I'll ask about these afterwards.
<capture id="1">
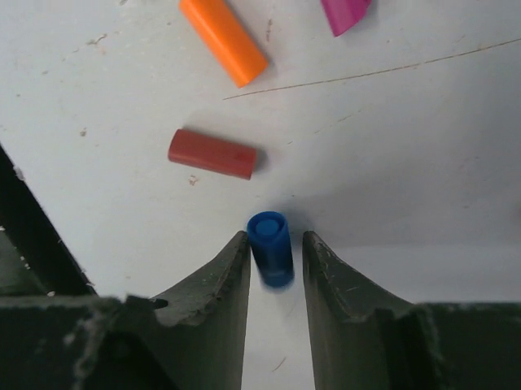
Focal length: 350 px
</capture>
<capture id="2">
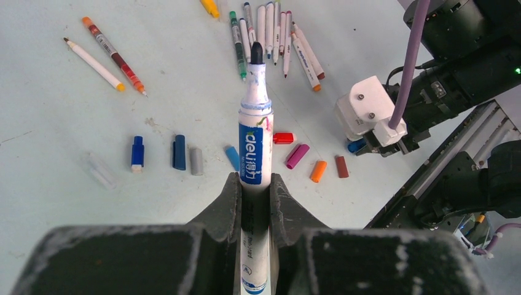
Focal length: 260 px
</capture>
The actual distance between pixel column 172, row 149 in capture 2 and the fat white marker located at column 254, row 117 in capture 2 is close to 22.7 centimetres.
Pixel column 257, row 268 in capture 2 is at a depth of 14.3 centimetres.
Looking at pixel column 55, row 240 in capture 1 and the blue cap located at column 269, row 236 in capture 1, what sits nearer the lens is the blue cap located at column 269, row 236 in capture 1.
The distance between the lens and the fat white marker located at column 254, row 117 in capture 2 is 10.6 centimetres.
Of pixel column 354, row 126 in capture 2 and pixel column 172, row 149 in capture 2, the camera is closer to pixel column 354, row 126 in capture 2.
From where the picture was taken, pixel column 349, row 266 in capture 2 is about 3.2 centimetres away.
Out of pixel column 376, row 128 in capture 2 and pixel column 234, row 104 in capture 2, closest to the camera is pixel column 376, row 128 in capture 2.
